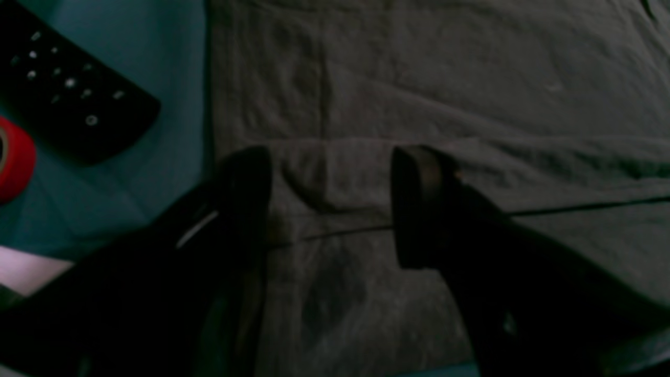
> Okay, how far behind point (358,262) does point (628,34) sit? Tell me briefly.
5.9 centimetres more distance.
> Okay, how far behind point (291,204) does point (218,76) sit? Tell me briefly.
2.3 centimetres more distance.
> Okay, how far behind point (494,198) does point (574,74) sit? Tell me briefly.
2.7 centimetres more distance.
